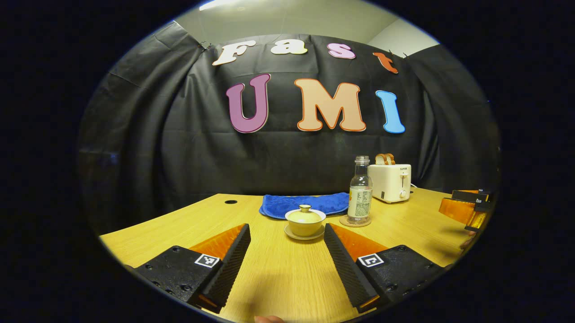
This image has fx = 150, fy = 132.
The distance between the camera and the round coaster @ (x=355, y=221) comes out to 31 cm.
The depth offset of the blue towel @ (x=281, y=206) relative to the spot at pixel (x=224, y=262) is 36 cm.
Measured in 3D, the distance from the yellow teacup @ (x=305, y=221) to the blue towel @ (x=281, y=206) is 18 cm.
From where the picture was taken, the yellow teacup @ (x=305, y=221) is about 26 cm away.
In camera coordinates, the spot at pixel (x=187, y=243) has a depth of 20 cm.
